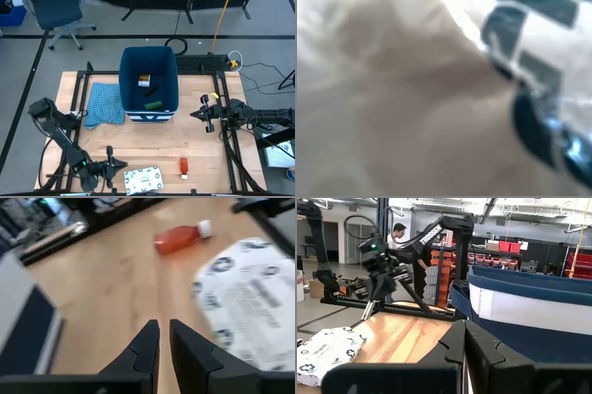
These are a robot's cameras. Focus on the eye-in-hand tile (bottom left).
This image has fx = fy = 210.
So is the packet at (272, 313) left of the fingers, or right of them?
right
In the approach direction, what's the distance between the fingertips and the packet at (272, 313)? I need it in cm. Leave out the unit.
7.9
